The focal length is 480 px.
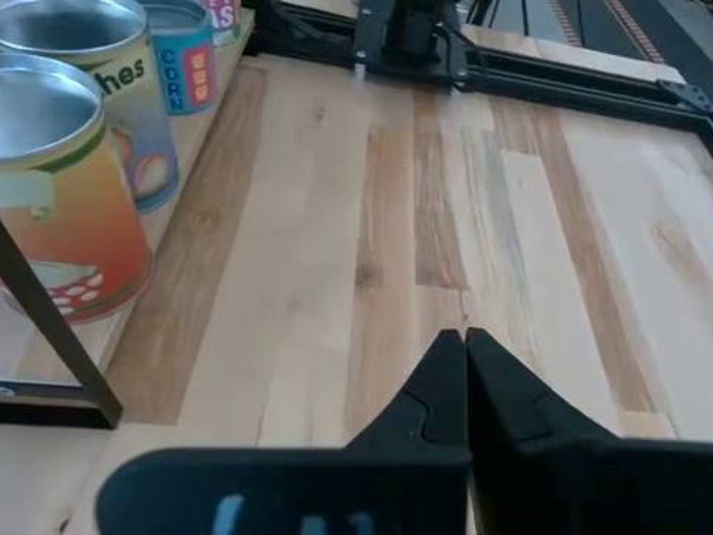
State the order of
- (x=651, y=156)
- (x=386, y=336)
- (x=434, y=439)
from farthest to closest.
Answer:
(x=651, y=156) > (x=386, y=336) > (x=434, y=439)

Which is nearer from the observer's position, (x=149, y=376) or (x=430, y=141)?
(x=149, y=376)

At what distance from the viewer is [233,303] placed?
317 millimetres

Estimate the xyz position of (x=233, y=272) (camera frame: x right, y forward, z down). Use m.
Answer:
(-0.081, 0.333, 0.004)

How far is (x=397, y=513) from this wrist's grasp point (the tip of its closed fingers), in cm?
7.4

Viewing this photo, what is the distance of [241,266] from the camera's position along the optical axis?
33.7cm

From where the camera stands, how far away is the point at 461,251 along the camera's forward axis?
370 millimetres

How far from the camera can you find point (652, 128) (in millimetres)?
540

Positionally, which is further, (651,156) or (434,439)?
(651,156)

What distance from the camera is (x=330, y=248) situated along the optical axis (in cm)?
35.7

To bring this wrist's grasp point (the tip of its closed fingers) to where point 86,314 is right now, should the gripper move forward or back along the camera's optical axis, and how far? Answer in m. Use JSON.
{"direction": "forward", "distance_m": 0.132}

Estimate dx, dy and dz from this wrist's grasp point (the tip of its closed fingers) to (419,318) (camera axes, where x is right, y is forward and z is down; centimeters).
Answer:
(2.1, 21.8, 1.5)

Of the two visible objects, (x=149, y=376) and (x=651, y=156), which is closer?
(x=149, y=376)

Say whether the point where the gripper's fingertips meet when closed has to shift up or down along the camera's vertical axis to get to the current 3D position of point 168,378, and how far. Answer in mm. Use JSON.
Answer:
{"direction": "down", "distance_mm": 42}

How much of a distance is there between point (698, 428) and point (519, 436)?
32.0 cm

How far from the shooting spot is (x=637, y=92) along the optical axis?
56.8 centimetres

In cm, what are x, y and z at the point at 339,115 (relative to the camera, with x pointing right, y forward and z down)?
(-1.5, 46.8, -14.6)

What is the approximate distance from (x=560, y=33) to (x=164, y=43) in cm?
314.6

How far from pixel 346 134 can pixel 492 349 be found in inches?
15.25

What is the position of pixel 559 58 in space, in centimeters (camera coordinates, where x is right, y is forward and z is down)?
(26.3, 60.0, -27.1)

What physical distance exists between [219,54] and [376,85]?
0.552 ft

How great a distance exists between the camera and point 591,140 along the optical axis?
0.504 metres

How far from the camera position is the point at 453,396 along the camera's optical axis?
71mm

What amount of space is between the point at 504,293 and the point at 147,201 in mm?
244

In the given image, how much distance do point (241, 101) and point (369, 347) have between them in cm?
28.0

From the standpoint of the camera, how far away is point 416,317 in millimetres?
326

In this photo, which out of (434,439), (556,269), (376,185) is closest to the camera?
(434,439)
